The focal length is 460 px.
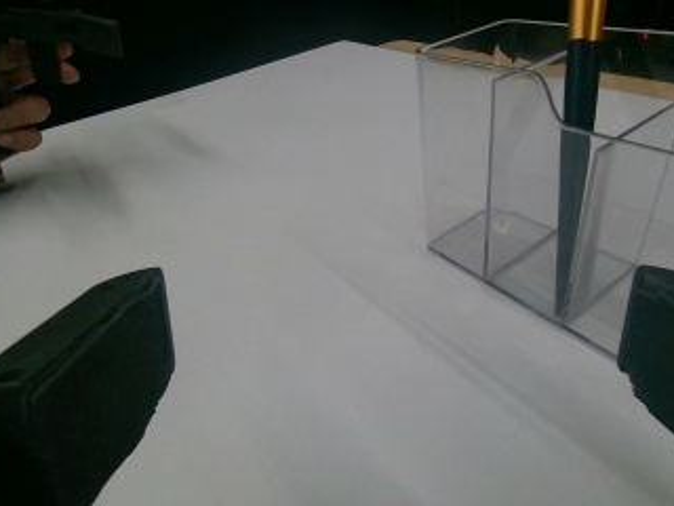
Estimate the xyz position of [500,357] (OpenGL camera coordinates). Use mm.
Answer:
(66, -42, -183)

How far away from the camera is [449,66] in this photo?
6.83 inches

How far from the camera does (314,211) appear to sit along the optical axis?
29.5 centimetres

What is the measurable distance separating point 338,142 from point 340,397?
0.247 meters

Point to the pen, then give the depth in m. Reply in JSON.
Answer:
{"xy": [573, 148], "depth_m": 0.144}

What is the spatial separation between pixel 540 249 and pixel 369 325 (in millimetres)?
80

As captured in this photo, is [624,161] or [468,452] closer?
[624,161]

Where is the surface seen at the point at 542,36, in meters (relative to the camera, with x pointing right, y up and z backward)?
(0.091, 0.096, -0.199)

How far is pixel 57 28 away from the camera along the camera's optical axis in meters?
0.338

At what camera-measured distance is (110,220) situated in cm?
32.4

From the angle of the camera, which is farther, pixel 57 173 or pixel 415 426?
pixel 57 173

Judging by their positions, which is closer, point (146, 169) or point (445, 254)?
point (445, 254)

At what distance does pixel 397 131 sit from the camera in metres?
0.380

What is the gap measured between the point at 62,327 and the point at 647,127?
0.580 feet

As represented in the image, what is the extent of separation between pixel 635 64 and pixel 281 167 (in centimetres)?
24.1

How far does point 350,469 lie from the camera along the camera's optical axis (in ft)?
0.513

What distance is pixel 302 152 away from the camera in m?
0.371

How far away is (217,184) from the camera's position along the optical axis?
346 mm

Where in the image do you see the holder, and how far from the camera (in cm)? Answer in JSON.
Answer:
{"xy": [603, 180], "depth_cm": 14.1}
